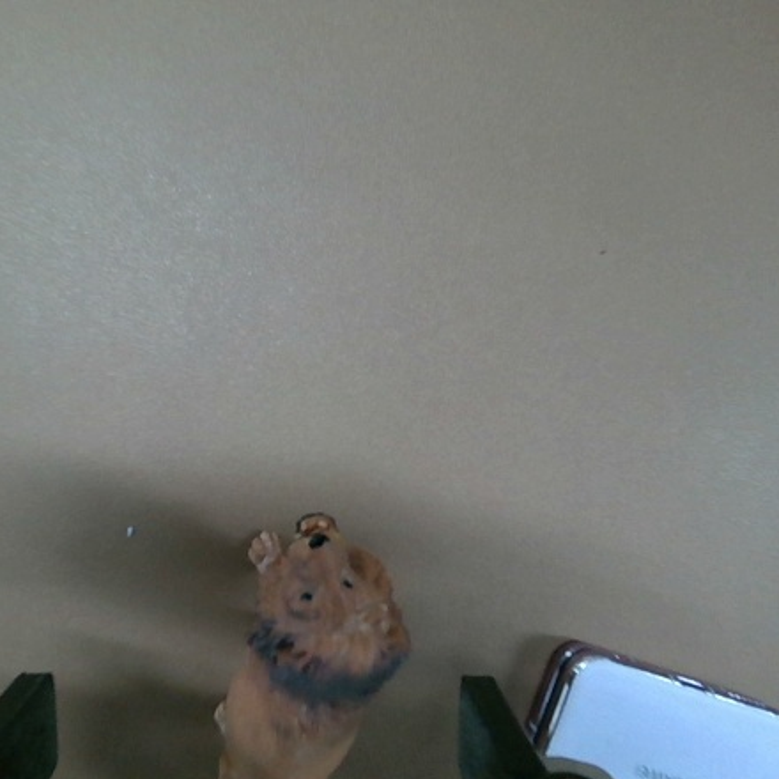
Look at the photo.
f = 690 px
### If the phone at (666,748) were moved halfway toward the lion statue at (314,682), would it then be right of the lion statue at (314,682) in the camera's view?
yes

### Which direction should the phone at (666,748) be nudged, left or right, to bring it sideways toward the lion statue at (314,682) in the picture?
left

